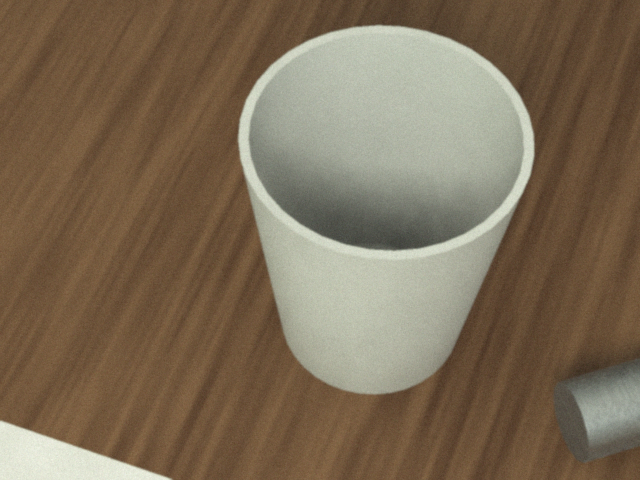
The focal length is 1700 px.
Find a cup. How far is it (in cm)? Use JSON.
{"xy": [381, 181], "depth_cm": 57.4}
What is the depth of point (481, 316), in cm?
58.6
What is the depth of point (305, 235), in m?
0.48
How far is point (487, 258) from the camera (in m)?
0.51
